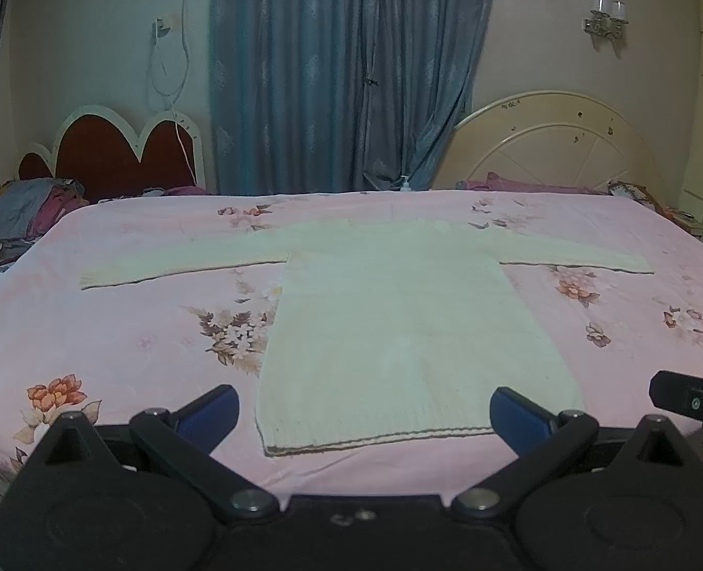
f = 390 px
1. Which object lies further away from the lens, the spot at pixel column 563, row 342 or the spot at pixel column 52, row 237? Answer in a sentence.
Of the spot at pixel column 563, row 342 and the spot at pixel column 52, row 237, the more remote from the camera is the spot at pixel column 52, row 237.
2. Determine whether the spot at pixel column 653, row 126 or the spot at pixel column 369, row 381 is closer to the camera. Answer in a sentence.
Depth-wise, of the spot at pixel column 653, row 126 and the spot at pixel column 369, row 381, the nearer is the spot at pixel column 369, row 381.
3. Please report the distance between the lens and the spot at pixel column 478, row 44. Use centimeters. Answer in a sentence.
Along the camera's viewing axis, the spot at pixel column 478, row 44 is 167.1 cm out.
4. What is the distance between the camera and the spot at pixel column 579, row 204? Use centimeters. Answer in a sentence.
The spot at pixel column 579, row 204 lies at roughly 98.3 cm from the camera.
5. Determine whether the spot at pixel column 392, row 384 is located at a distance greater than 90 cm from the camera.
No.
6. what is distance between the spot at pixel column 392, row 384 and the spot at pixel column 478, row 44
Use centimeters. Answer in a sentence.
A straight line from the spot at pixel column 392, row 384 to the spot at pixel column 478, row 44 would be 198.1 cm long.
